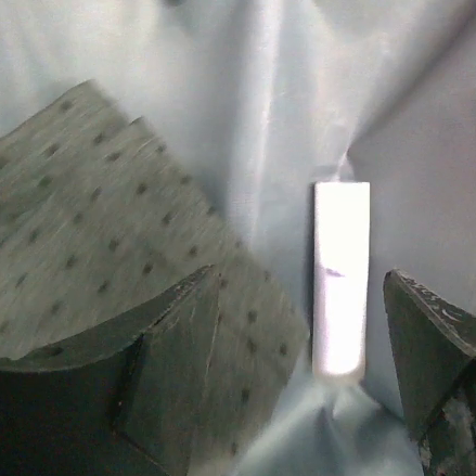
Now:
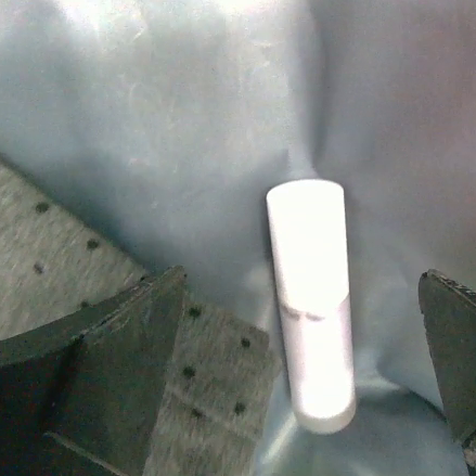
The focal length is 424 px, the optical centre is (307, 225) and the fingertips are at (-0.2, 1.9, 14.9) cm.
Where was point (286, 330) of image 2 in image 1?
[316, 301]
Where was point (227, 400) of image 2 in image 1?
[275, 343]
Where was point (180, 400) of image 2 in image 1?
[242, 332]
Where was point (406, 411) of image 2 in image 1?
[380, 422]
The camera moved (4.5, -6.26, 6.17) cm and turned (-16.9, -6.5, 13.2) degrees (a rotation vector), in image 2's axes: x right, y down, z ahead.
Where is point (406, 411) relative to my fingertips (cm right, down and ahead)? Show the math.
Match in image 1: (380, 422)
Lens distortion: small
Without the rotation = (380, 422) rotated by (16.9, 6.5, -13.2) degrees = (450, 264)
Shift in y = 264 - 411 = -147 px
Pixels from centre = 264 - 225 = 39 px
Depth = (focal length * move down - pixels from centre * move ahead) / shift = (424 * (-6.26) - 39 * 6.17) / (-147) = (-2654.24 - 240.63) / (-147) = -2894.87 / (-147) = 19.7 cm
Right of the camera = (x - centre x) * depth / focal length = (406 - 307) * 19.7 / 424 = 4.6 cm
Down from the camera = (y - centre y) * depth / focal length = (411 - 225) * 19.7 / 424 = 8.6 cm
From the fingertips = (right, down, depth) - fingertips = (4.6, 8.6, 19.7) - (-0.2, 1.9, 14.9) = (4.8, 6.7, 4.8) cm
Between the fingers? no
